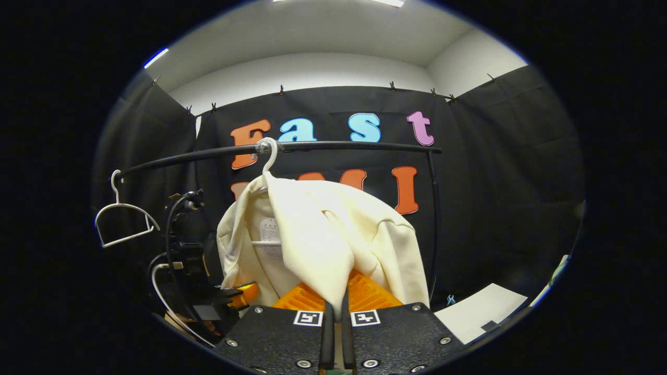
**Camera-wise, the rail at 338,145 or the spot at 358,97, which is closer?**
the rail at 338,145

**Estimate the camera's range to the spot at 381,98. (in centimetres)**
101cm

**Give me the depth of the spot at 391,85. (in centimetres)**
106cm

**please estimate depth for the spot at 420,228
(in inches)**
36in

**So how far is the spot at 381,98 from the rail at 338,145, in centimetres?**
101cm

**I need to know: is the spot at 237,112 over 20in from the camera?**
yes

